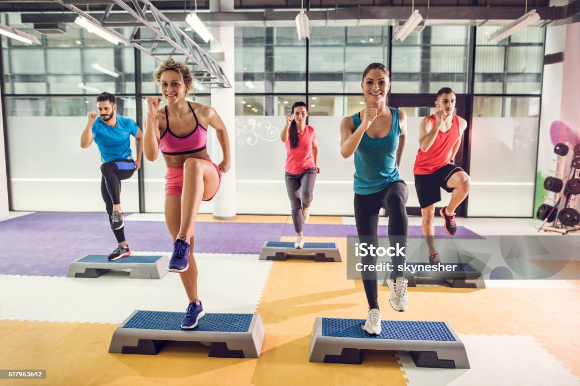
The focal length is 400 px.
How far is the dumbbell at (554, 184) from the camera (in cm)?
628.1
